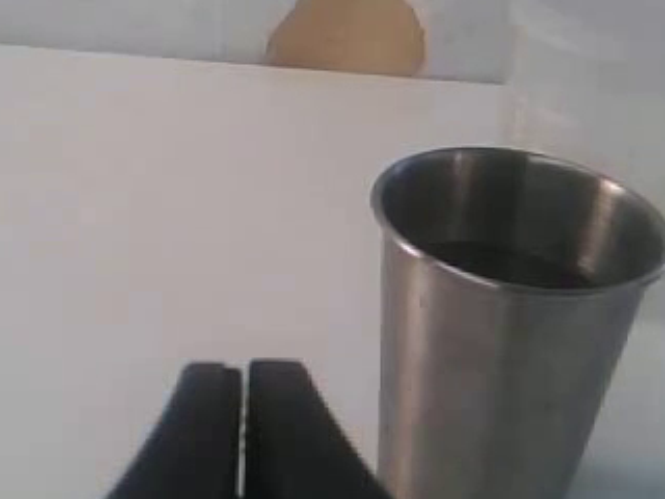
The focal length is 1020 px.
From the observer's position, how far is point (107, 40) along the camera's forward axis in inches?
27.17

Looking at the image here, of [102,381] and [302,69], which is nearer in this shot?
[102,381]

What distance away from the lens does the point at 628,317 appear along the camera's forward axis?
31.6cm

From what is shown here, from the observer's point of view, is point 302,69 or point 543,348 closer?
point 543,348

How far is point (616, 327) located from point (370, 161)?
0.311 metres

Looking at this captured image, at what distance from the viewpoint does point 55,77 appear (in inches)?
26.11

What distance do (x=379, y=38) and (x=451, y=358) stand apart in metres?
0.421

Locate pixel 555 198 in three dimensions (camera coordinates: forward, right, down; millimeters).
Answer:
(348, 73, -17)

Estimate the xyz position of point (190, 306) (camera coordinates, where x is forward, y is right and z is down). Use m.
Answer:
(0.467, -0.065, 0.026)

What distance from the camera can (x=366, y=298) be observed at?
1.612 ft

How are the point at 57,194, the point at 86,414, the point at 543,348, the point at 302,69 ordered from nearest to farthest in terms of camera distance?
the point at 543,348 < the point at 86,414 < the point at 57,194 < the point at 302,69

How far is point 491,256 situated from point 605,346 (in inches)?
2.12

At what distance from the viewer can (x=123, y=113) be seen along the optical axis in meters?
0.628

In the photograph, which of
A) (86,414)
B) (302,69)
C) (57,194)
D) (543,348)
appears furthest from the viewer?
(302,69)

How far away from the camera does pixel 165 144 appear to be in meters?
0.599

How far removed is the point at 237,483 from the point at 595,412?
264 millimetres

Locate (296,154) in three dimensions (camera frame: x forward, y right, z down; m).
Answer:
(0.606, -0.021, -0.056)

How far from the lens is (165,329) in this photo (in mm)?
451

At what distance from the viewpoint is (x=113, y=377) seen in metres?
0.421

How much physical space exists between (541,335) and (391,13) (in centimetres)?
42.5

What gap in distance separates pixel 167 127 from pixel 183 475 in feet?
1.783

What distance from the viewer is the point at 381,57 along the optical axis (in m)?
0.703

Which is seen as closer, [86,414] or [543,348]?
[543,348]
